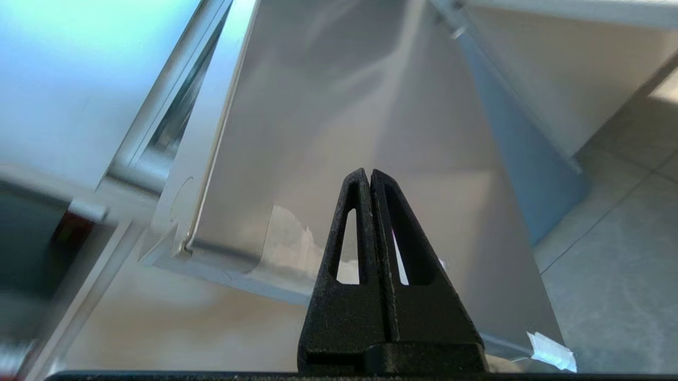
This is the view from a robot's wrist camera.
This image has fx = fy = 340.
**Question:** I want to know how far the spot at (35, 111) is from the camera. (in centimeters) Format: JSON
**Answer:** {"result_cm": 49.9}

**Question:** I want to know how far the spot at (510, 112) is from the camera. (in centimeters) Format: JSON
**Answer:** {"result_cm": 88.5}

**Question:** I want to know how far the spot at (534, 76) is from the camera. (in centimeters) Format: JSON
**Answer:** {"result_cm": 90.5}

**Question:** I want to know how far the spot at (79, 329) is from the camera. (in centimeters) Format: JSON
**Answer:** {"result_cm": 83.1}

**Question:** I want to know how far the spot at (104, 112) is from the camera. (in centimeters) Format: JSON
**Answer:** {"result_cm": 52.9}

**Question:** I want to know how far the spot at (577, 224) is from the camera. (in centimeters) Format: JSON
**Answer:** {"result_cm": 109.6}

